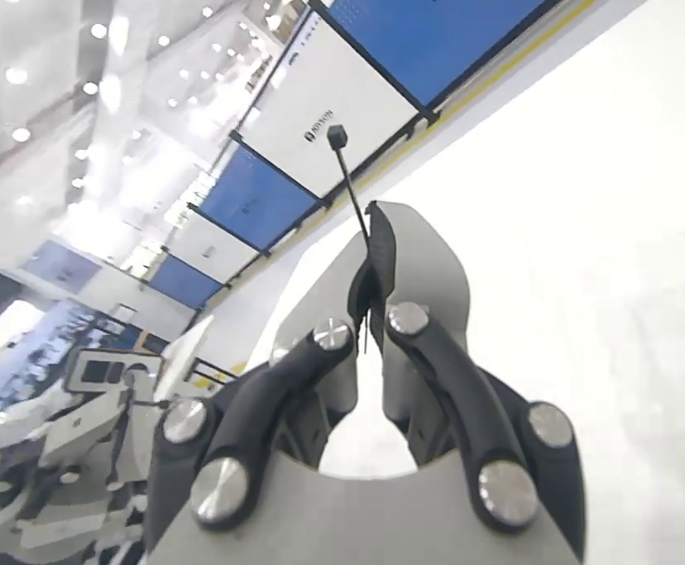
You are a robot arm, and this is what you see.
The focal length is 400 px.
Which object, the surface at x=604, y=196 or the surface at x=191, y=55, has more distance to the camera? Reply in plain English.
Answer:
The surface at x=191, y=55 is the farther one.
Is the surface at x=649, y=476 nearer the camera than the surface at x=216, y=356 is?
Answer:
Yes.
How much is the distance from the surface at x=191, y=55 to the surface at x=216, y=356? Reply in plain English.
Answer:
Roughly 468 cm in a straight line.
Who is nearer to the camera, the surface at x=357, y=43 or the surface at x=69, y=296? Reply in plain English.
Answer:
The surface at x=357, y=43.
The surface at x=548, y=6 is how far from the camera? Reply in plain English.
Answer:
Approximately 180 cm.
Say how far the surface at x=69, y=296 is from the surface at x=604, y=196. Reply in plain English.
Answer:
Just about 616 cm.
